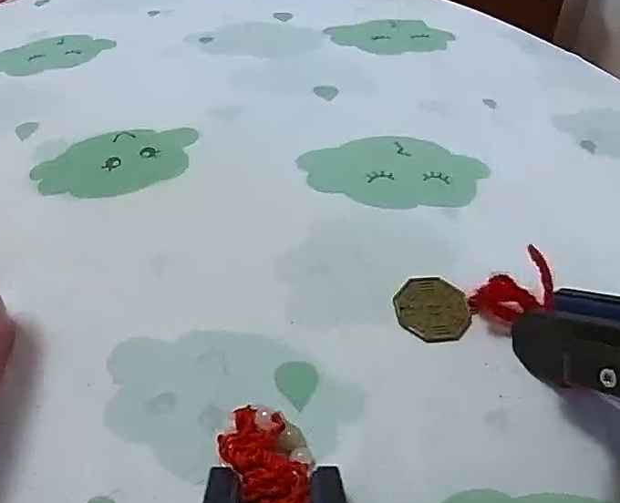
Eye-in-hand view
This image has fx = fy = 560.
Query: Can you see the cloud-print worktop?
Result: yes
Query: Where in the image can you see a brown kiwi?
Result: no brown kiwi in this image
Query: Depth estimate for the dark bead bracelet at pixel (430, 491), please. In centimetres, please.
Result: no dark bead bracelet in view
